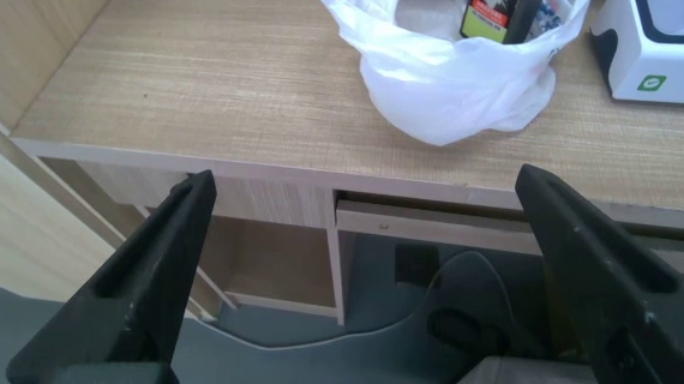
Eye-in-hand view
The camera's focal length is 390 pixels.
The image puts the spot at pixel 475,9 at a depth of 0.37 metres.
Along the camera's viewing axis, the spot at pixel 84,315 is 0.07 metres out.
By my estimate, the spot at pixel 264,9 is 0.43 metres from the camera.
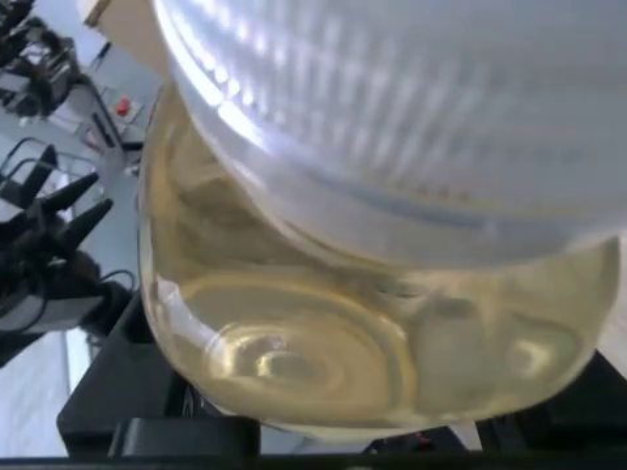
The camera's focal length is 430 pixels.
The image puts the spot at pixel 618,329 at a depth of 0.29 metres.
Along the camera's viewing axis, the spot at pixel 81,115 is 1.75 metres out.
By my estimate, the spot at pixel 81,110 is 1.75 metres from the camera.
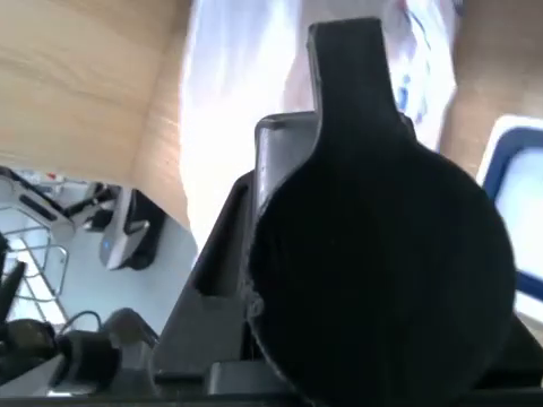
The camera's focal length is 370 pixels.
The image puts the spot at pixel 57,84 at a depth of 0.55 metres.
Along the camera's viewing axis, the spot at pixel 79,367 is 0.49 metres out.
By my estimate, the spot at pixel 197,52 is 0.31 metres from the camera.
